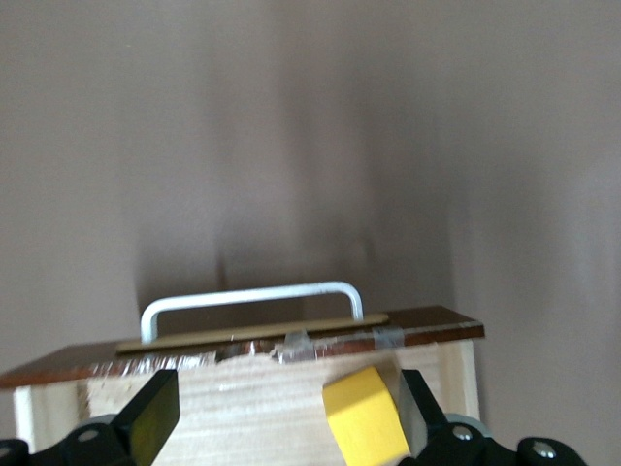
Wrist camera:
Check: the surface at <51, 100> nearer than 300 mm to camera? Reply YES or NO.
NO
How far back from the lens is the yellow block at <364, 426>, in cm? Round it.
28 cm
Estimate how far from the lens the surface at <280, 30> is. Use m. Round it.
0.41 m
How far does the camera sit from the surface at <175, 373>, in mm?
149 mm
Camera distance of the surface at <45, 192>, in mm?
404 mm
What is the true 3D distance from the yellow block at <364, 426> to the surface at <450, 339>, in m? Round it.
0.09 m
